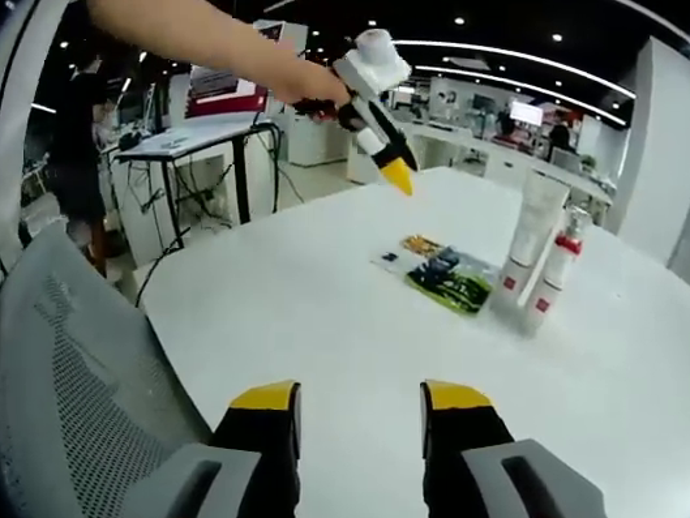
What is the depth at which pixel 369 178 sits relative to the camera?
10.041 feet

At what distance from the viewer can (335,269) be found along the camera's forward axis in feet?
1.33

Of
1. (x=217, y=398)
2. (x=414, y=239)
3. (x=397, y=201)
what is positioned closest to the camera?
(x=217, y=398)

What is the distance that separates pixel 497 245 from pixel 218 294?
51.6 cm

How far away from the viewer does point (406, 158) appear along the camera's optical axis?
0.31 meters

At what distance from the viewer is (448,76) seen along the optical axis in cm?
466.2

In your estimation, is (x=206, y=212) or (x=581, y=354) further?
(x=206, y=212)

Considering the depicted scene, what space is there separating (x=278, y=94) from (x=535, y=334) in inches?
17.41

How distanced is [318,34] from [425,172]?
4929 mm

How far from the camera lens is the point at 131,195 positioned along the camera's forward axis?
51.72 inches

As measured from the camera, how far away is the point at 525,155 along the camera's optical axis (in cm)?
258.3

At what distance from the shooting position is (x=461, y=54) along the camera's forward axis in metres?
4.10

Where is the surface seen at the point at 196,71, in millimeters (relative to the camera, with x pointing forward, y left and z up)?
(567, 433, 536)

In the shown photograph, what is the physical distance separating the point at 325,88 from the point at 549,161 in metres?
4.03

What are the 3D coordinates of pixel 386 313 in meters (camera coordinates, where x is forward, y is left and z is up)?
(0.331, -0.051, -0.067)

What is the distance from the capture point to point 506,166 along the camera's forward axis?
1.93 m

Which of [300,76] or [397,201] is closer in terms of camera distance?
[300,76]

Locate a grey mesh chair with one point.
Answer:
(84, 412)
